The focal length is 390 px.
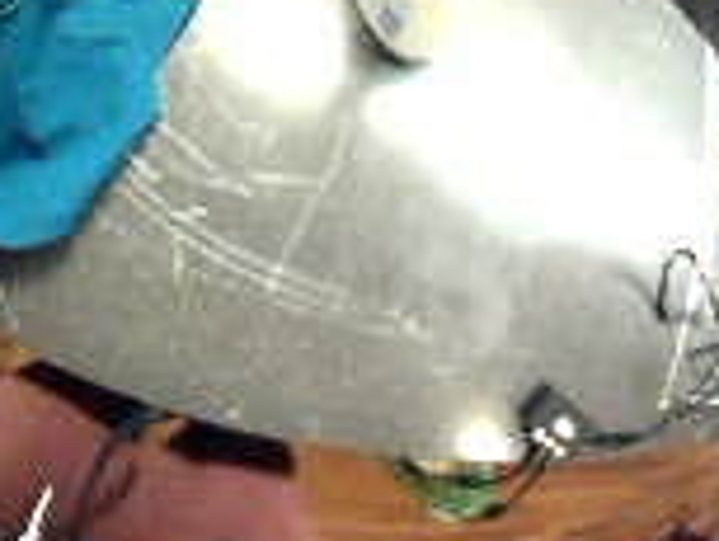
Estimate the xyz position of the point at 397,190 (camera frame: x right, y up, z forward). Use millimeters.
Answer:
(25, 53, 251)

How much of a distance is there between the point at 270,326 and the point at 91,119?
175 millimetres

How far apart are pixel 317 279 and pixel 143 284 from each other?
11.4cm

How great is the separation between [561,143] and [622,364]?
0.23m

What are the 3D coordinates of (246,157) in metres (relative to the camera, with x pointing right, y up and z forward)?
(-0.072, 0.070, 0.231)

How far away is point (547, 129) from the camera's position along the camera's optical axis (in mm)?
274

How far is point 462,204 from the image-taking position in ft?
0.86

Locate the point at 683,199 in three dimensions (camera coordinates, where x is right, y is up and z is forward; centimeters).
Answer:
(37.3, 6.3, 33.4)

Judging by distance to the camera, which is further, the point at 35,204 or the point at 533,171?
the point at 533,171

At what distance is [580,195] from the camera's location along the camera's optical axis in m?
0.29

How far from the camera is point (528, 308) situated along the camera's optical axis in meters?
0.29

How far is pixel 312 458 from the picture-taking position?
1.26m

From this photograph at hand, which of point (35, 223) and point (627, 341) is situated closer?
point (35, 223)

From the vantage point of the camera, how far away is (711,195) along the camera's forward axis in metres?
0.35

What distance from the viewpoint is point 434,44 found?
222 mm

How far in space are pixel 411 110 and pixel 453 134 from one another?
0.115 feet

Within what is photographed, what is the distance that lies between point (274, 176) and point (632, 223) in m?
0.33

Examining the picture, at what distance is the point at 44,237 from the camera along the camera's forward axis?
0.19 metres

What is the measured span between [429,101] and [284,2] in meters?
0.13

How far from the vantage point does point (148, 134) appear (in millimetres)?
217

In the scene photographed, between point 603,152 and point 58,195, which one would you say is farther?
point 603,152
